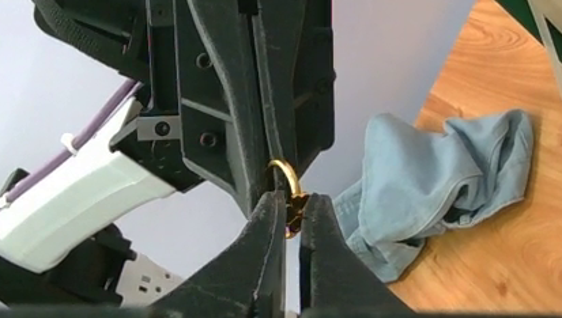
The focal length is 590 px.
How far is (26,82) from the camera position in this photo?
31.36 inches

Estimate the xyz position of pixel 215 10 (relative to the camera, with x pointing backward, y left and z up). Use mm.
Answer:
(-192, 21, 49)

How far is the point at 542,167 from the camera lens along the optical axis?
23.01 inches

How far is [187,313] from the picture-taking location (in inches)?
2.96

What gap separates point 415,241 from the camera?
71.5 centimetres

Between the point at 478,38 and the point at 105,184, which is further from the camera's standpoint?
the point at 478,38

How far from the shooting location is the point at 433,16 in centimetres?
87.1

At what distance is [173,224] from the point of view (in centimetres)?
89.3

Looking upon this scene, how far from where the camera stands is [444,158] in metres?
0.65

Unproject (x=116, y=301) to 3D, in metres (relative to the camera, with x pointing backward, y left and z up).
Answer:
(-0.536, 0.144, -0.125)

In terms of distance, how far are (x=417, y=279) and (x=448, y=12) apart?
0.41 meters

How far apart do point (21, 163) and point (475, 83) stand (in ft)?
2.05

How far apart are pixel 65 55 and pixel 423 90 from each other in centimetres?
52.0

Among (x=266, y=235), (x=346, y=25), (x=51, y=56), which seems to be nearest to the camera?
(x=266, y=235)

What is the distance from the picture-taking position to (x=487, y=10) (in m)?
0.81

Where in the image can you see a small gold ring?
(289, 175)

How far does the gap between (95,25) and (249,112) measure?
0.16m
